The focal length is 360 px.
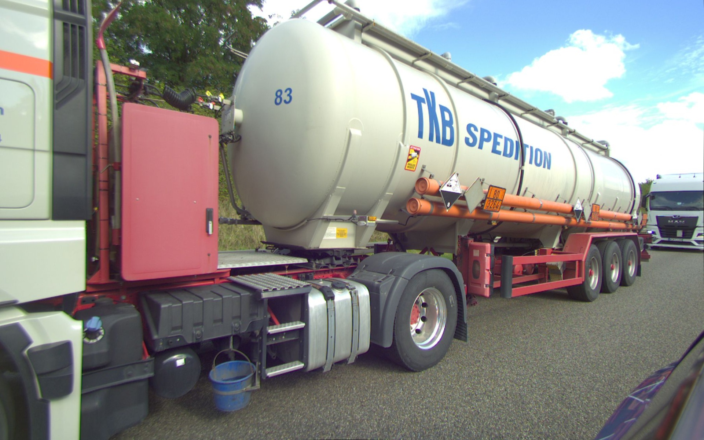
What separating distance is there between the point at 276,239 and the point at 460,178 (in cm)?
210

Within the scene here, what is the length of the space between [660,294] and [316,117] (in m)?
8.06

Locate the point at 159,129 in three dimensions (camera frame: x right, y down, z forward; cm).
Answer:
(-122, -54, 236)

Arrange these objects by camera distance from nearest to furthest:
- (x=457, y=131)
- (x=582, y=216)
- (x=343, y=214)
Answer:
1. (x=343, y=214)
2. (x=457, y=131)
3. (x=582, y=216)

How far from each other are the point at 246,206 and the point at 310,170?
138 centimetres

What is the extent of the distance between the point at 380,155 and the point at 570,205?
4.20m

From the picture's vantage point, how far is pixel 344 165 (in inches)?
130

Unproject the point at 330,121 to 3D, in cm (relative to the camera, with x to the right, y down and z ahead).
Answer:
(-14, -78, 312)

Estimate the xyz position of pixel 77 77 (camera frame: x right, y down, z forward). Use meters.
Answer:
(-1.36, -0.67, 1.84)

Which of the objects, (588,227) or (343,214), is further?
(588,227)

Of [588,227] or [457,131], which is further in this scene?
[588,227]

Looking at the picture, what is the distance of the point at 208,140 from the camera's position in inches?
124

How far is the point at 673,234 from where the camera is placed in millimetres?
18135

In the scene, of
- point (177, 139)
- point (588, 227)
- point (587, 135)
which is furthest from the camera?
point (587, 135)

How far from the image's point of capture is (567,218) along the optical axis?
20.5 ft

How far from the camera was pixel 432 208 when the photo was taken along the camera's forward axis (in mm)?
3830

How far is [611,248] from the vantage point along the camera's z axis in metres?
7.35

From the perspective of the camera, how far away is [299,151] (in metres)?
3.24

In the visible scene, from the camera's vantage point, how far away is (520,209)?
5.73 m

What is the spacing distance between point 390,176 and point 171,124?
6.81 feet

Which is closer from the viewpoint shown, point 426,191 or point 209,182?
point 209,182

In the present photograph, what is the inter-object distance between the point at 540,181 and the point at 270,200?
170 inches

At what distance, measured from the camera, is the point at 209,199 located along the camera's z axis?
8.40 ft
